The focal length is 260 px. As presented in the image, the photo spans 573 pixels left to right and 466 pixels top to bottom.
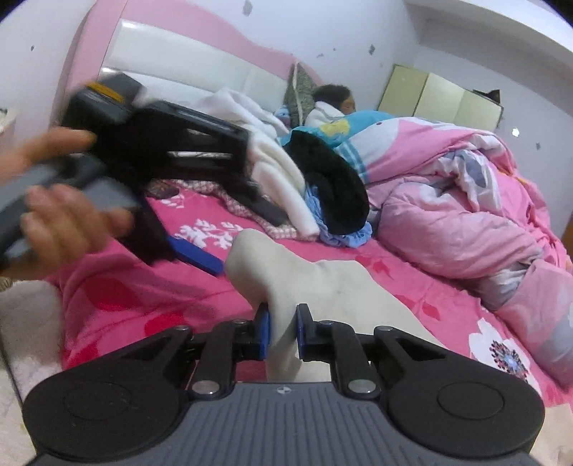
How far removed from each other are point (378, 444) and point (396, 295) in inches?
17.92

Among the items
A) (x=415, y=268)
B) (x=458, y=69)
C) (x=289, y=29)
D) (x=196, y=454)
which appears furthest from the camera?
(x=458, y=69)

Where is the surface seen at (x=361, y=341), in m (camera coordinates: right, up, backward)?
(0.027, -0.033, -0.086)

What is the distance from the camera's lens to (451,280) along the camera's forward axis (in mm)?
624

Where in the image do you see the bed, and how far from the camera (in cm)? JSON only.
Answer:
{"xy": [201, 286], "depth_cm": 27.1}

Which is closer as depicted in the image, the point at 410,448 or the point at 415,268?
the point at 410,448

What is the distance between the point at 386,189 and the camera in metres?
0.719

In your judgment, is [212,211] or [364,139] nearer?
[212,211]

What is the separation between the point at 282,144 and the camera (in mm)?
587

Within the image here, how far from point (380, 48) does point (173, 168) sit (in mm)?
2333

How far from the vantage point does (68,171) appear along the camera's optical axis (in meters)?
0.114

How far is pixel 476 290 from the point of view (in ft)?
1.925

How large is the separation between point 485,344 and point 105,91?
0.646 meters

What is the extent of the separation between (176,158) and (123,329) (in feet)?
0.455

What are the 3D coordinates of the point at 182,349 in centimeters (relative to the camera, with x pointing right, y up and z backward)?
(-3.2, -3.2, -7.5)

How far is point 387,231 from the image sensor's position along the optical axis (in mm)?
686

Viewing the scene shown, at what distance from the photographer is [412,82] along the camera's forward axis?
1813 millimetres

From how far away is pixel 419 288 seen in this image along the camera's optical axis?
0.516 m
